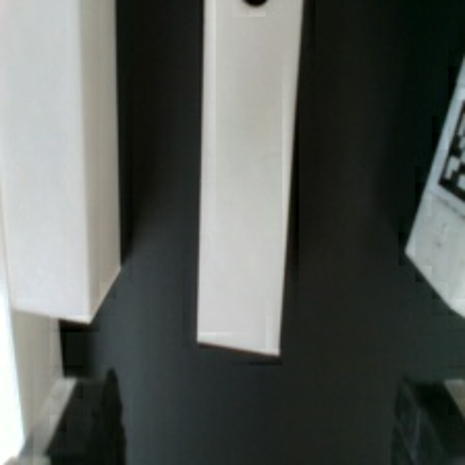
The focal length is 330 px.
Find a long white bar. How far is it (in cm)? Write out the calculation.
Location: (250, 55)
Opposite edges: (202, 171), (289, 177)
Size in the image = √((289 - 202)² + (177 - 171)²) = 87 px
Real size ≈ 3.0 cm
Distance = focal length × real size / size in the image = 330 × 3.0 / 87 = 11.4 cm
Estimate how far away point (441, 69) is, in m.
0.132
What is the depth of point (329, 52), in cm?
13.3
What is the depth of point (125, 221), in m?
0.148
